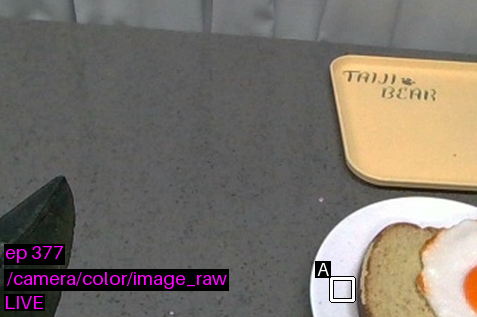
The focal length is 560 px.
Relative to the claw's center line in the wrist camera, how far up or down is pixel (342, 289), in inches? Roughly 9.8 inches down.
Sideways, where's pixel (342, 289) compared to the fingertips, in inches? 2.2 inches to the right to line up with pixel (342, 289).
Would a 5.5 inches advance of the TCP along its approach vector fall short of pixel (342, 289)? yes
